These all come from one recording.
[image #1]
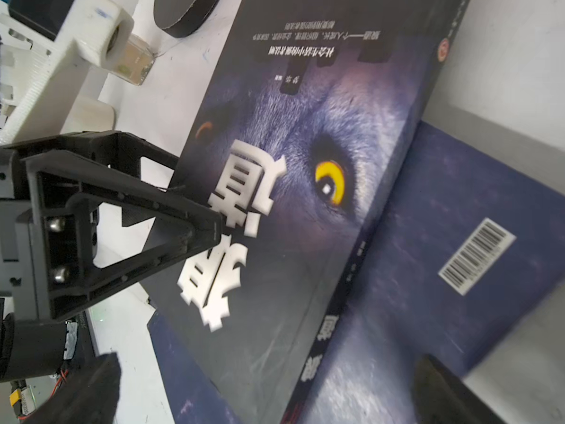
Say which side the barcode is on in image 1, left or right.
Right
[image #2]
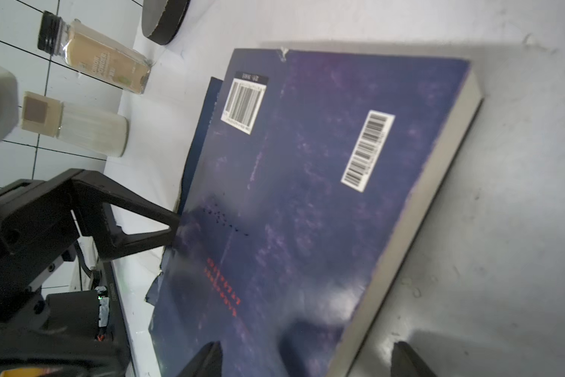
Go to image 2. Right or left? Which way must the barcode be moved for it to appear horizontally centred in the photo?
Left
